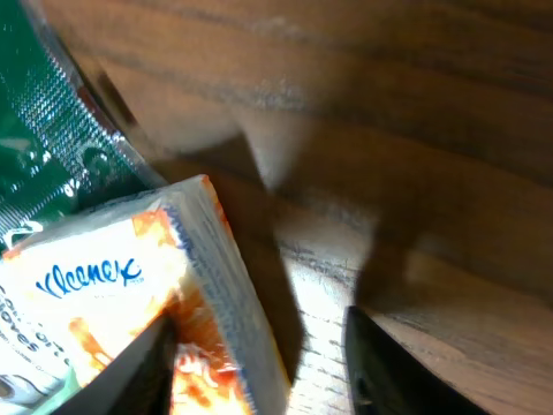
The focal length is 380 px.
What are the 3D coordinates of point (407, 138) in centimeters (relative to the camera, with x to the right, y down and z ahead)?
(2.9, -1.5, 8.4)

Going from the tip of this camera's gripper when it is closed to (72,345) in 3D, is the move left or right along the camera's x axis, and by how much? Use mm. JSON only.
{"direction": "left", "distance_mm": 46}

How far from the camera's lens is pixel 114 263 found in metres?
0.081

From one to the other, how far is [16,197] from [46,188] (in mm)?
11

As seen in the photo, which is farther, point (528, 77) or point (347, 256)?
point (347, 256)

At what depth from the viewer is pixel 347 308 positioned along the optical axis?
0.334ft

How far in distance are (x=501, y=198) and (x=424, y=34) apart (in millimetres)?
39

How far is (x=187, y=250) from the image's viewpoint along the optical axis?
7.8cm

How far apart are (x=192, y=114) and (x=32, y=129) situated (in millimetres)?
44

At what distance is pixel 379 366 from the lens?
0.067m

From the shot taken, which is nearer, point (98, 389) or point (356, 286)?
point (98, 389)

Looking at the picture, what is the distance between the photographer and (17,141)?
97 mm

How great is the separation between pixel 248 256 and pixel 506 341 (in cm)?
6.7

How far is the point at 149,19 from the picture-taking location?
0.088 m

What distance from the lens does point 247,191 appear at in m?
0.097

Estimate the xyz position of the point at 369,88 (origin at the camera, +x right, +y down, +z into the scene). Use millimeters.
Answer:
(20, -26, 83)

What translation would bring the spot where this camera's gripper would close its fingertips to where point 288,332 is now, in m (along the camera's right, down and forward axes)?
(0.010, 0.002, 0.014)

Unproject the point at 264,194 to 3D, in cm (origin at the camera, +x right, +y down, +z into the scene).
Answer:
(-0.3, -0.3, 9.7)

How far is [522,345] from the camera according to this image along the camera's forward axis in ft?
0.308

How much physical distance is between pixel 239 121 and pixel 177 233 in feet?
0.107

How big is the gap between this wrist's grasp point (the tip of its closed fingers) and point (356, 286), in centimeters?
3.1

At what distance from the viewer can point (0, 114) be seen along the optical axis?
0.095m

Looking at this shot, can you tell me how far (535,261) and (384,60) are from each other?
5.6cm

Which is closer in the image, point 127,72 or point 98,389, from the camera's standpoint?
point 98,389
